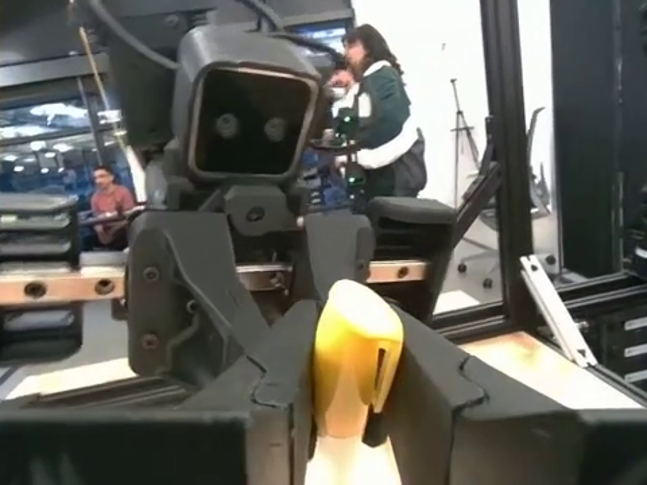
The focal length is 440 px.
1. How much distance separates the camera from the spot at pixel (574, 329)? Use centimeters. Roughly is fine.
It's about 54 centimeters away.
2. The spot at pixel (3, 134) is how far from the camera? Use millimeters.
Depth: 3920 millimeters.
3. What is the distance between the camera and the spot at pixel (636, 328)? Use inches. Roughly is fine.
25 inches or so.
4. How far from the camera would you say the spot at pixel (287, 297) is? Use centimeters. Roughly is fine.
Around 16 centimeters.
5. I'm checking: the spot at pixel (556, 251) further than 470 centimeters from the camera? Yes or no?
no
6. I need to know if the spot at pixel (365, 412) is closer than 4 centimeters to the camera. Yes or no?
no
